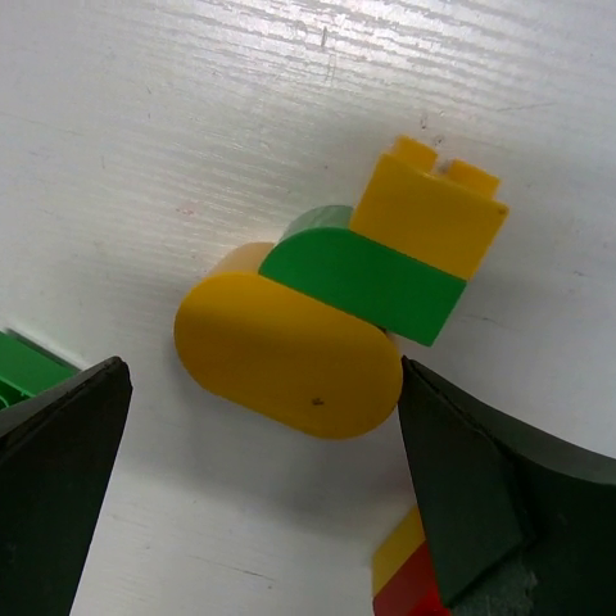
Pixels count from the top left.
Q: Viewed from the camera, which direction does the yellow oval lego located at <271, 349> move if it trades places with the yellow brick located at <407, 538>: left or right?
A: Right
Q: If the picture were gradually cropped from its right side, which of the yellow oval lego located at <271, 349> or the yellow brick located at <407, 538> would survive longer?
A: The yellow oval lego
